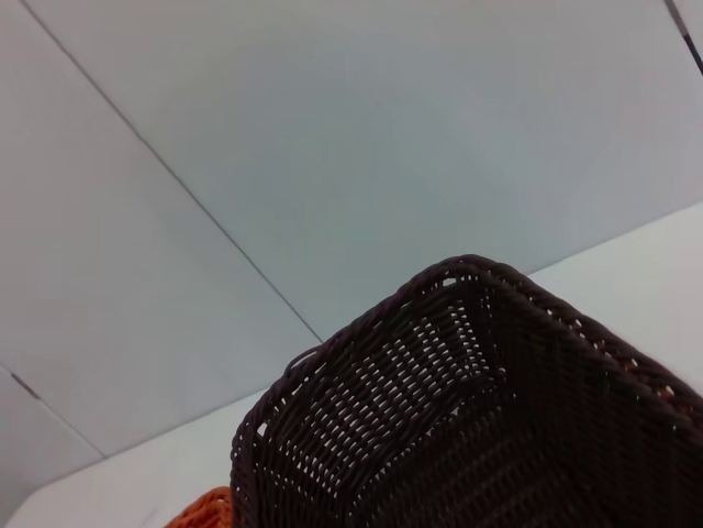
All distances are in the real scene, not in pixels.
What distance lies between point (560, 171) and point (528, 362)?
0.203 metres

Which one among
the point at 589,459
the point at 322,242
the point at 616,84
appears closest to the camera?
the point at 589,459

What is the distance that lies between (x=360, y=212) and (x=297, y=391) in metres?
0.192

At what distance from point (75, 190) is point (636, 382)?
19.74 inches

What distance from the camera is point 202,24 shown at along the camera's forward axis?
1.623ft

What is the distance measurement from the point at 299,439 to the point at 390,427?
58 millimetres

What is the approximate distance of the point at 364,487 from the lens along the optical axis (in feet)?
1.378

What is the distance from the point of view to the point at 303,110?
1.689ft

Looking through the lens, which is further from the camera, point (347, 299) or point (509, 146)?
point (347, 299)

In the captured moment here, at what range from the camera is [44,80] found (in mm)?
541

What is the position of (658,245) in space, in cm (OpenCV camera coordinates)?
(21.7, -1.4, 48.6)

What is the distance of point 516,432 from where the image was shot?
1.270ft

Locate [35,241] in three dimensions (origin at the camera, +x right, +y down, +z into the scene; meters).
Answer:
(-0.301, -0.022, 0.625)

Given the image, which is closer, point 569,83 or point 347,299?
point 569,83

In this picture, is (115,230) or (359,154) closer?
(359,154)

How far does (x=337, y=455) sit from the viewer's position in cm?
41.8

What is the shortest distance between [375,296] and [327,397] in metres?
0.194

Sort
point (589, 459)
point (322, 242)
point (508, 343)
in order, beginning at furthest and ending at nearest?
point (322, 242), point (508, 343), point (589, 459)

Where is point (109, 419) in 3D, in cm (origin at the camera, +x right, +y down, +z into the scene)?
(-28.0, 17.2, 75.1)

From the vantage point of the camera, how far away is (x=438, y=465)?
0.402 m

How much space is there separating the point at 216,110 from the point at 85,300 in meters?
0.256

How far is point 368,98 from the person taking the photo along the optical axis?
50.1 cm

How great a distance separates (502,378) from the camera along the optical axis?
406mm
